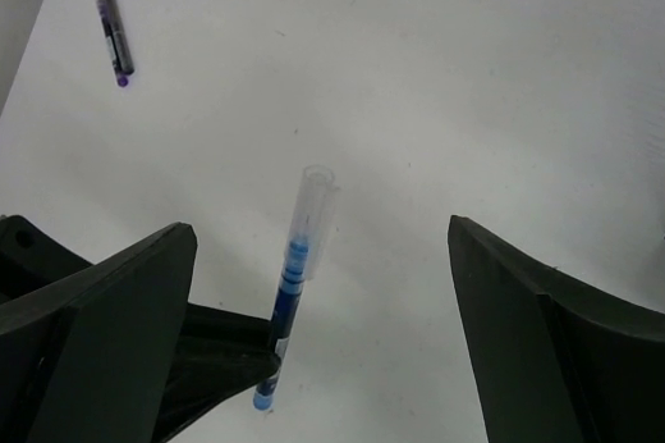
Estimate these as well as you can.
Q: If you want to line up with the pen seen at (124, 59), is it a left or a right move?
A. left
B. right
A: A.
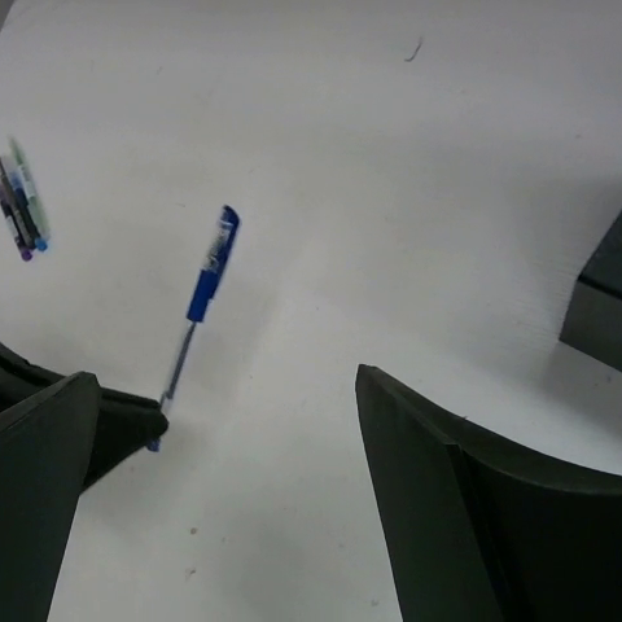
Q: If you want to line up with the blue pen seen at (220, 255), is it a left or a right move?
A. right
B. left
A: B.
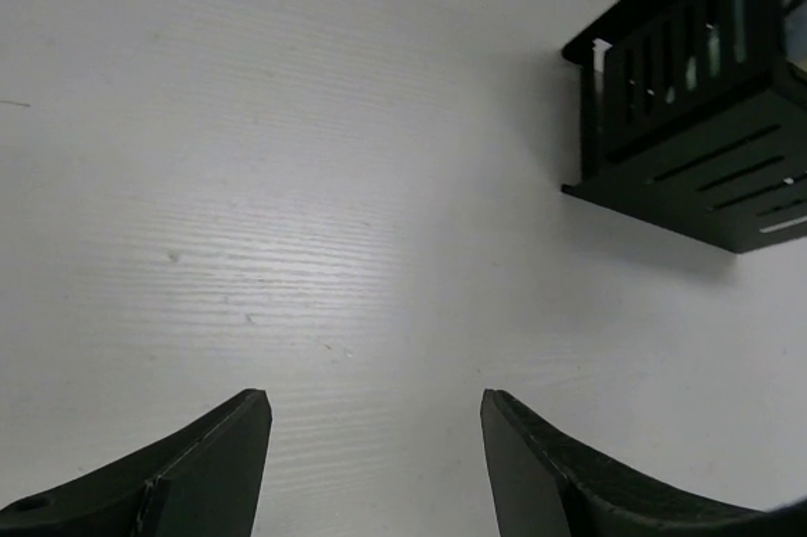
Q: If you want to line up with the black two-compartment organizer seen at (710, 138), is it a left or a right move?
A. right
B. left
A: A.
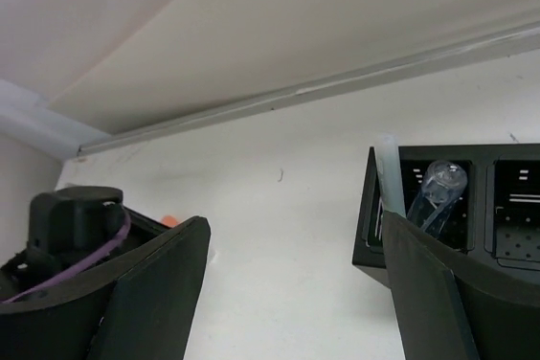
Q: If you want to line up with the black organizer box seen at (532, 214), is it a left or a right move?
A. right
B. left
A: A.
